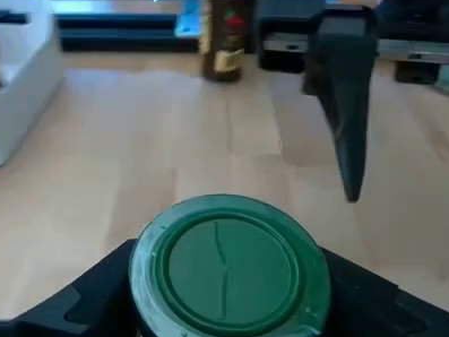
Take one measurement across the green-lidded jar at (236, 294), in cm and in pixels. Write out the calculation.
Actual size: about 4.2 cm
Opposite edges: (131, 294), (330, 294)
Size in pixels = 330 - 131 = 199 px
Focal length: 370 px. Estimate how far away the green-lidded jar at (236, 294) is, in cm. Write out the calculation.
Depth = focal length * actual size / size in pixels = 370 * 4.2 / 199 = 7.8 cm
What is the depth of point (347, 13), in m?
0.174
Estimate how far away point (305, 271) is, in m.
0.079
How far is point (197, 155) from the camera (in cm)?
33.0
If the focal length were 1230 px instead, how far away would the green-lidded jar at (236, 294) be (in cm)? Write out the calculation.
Depth = focal length * actual size / size in pixels = 1230 * 4.2 / 199 = 26.0 cm
